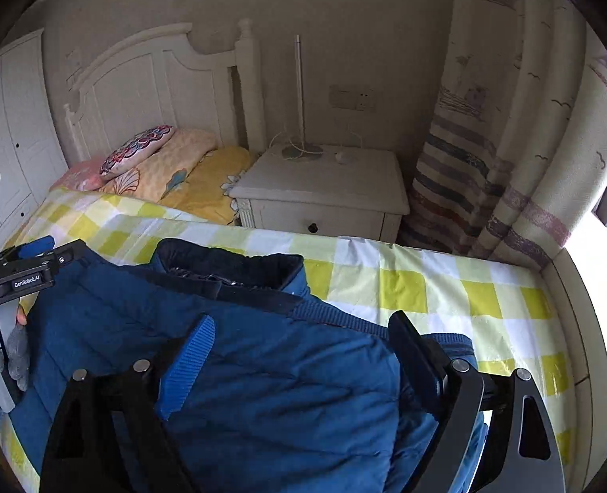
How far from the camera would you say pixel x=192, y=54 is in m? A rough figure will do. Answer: 0.70 m
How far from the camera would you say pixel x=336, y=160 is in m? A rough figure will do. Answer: 0.83 m
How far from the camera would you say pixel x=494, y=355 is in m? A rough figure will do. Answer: 0.19 m
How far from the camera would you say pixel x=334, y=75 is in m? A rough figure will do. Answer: 0.75 m
